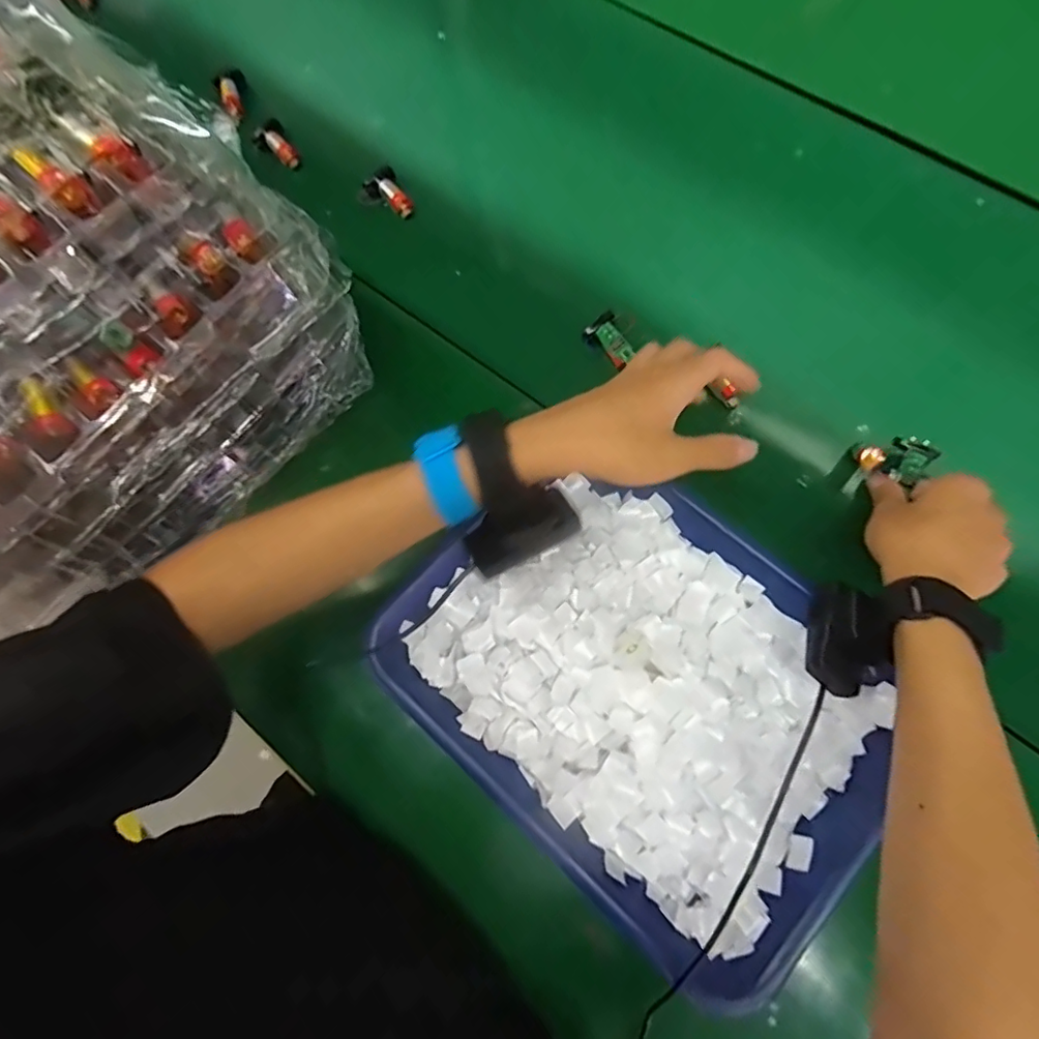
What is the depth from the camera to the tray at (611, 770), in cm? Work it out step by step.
Edge pixels: (447, 546), (821, 927)
Real span across the line of sight ~ 38.9 cm
Apparent span = sqrt((821 - 447)**2 + (927 - 546)**2) = 534 px
Focal length ~ 570 px
Depth = focal length * real span / apparent span = 570 * 38.9 / 534 = 41.5 cm
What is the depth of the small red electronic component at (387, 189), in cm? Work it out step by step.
Edge pixels: (376, 170), (408, 219)
Real span across the line of sight ~ 5.6 cm
Apparent span = sqrt((408 - 376)**2 + (219 - 170)**2) = 59 px
Depth = focal length * real span / apparent span = 570 * 5.6 / 59 = 54.1 cm
